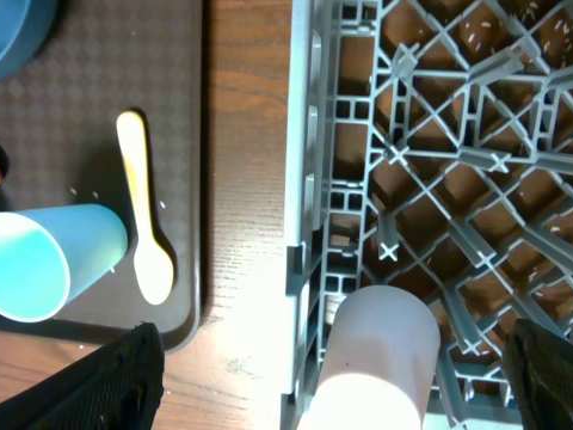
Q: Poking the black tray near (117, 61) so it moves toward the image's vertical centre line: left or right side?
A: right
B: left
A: B
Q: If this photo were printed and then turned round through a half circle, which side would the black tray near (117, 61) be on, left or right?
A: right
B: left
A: A
